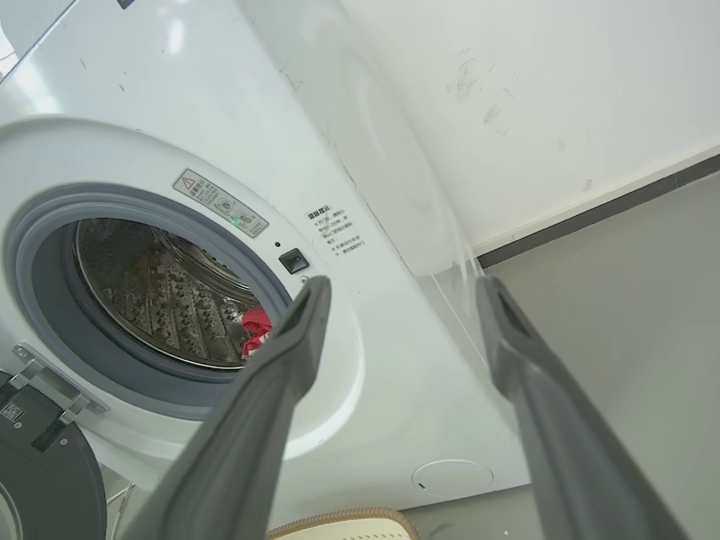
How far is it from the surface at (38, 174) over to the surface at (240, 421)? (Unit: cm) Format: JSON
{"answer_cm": 41.1}
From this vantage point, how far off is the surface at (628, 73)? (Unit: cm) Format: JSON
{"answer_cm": 72.5}
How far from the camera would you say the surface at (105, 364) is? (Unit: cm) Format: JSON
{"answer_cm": 53.0}
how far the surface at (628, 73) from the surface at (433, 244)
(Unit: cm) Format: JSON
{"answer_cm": 66.5}
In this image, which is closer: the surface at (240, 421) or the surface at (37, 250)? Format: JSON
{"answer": "surface at (240, 421)"}
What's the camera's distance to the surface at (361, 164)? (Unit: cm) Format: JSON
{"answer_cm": 33.7}
